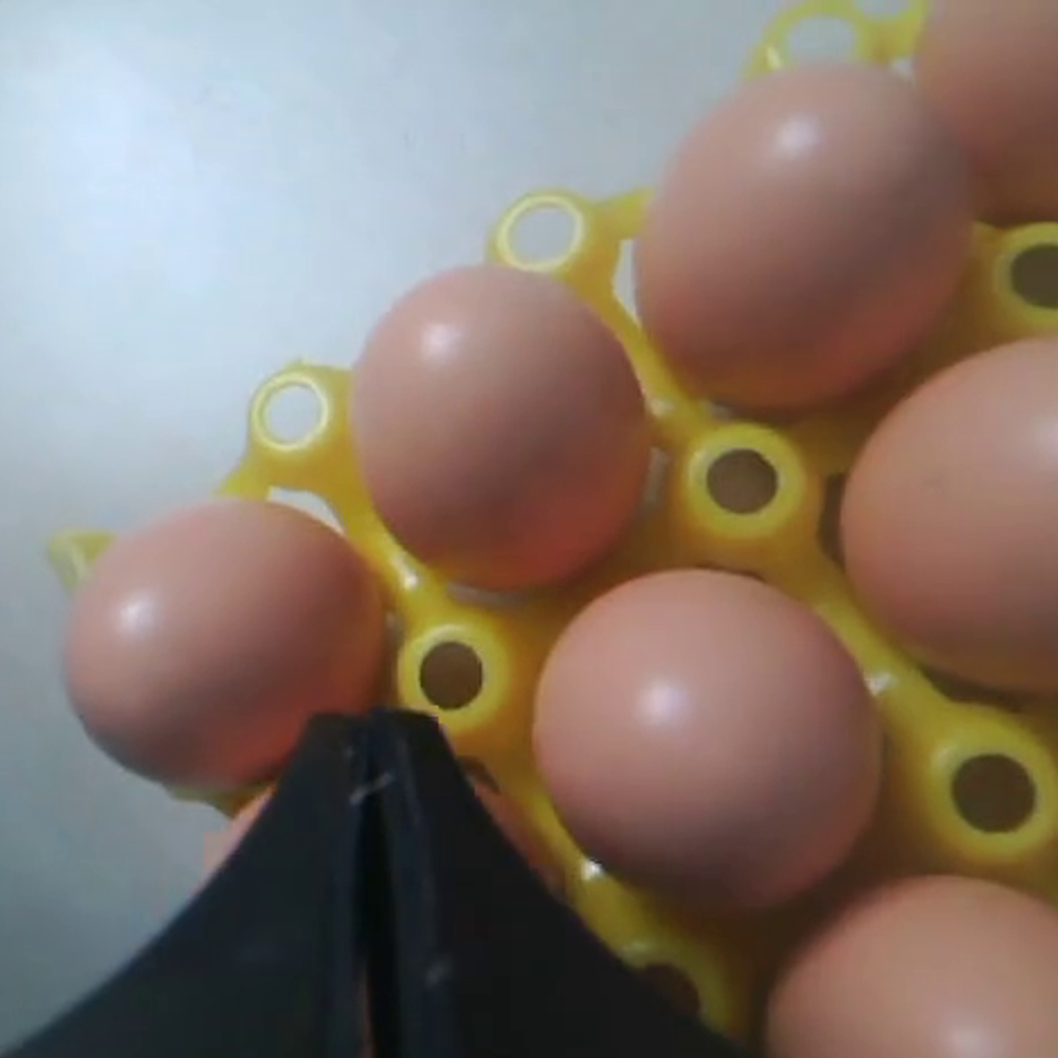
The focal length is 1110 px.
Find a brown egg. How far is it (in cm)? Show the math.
Location: (803, 247)
Edges: (703, 120), (901, 358)
Apparent size = sqrt((901 - 703)**2 + (358 - 120)**2) = 310 px
Real size ~ 4.1 cm
Distance = focal length * real size / apparent size = 1110 * 4.1 / 310 = 14.7 cm
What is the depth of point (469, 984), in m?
0.069
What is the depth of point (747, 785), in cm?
12.4
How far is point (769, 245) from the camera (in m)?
0.139
